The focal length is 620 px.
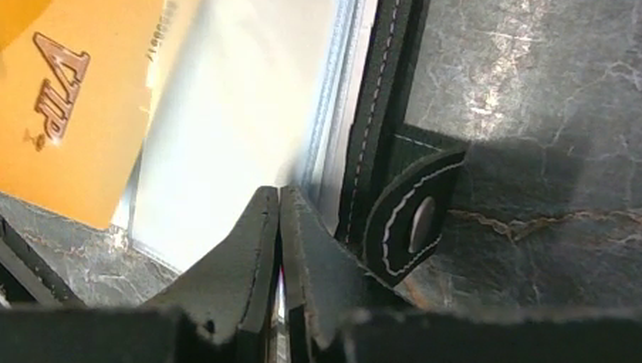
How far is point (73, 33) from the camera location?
15.6cm

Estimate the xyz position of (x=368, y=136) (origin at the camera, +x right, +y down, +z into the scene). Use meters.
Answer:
(0.010, -0.010, 0.137)

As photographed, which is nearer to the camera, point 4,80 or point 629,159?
point 629,159

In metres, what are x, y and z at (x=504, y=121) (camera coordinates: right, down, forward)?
(0.037, -0.012, 0.124)

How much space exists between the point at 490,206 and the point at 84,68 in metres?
0.109

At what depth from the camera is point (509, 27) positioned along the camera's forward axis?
12.1 centimetres

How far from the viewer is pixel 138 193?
182 millimetres

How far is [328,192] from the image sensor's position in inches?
5.63

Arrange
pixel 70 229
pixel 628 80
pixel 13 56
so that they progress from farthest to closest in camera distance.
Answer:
pixel 70 229 → pixel 13 56 → pixel 628 80

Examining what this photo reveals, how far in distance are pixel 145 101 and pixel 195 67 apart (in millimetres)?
18

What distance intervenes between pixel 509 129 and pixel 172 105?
91 mm

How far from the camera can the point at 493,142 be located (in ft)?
0.414

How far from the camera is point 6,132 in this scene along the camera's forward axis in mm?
165

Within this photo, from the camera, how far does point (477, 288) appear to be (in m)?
0.133

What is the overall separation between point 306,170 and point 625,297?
0.229ft

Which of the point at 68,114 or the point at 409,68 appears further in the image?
the point at 68,114

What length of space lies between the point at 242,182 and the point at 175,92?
3.3 cm

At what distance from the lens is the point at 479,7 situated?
0.123 meters

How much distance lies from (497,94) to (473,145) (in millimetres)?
12

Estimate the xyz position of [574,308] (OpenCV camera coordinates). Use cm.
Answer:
(4.8, 2.4, 12.2)

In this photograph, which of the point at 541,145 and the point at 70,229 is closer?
the point at 541,145

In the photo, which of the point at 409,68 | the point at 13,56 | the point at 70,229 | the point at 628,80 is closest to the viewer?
the point at 628,80

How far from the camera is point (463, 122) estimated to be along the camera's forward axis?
0.424ft
